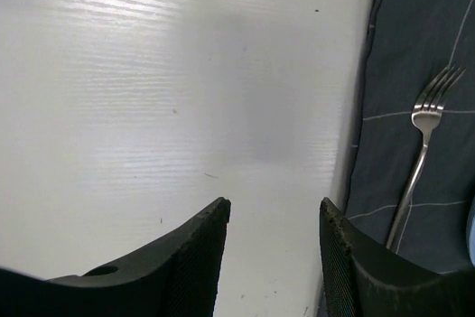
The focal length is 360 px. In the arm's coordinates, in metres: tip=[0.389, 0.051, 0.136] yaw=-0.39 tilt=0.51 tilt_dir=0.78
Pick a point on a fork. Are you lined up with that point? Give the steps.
Fork: pixel (428, 107)
Going straight down, the gripper lands at: (241, 119)
Offset right in the picture: about 0.147 m
Offset up in the picture: about 0.005 m
Picture right, in the arm's axes = (cos(yaw), sin(yaw)) = (cos(-0.39), sin(-0.39)) = (0.925, -0.380)
Picture up, in the arm's axes = (-sin(yaw), cos(yaw)) = (0.380, 0.925)
Move = offset right * picture right + offset up * picture up = 0.147 * (0.925, -0.380) + 0.005 * (0.380, 0.925) = (0.138, -0.051) m
Target = tip + move = (0.389, 0.051) + (0.138, -0.051) = (0.527, 0.000) m
Length of the move = sqrt(0.138^2 + (-0.051)^2) = 0.147 m
Lined up (within 0.02 m)? 0.147 >= 0.02, so no
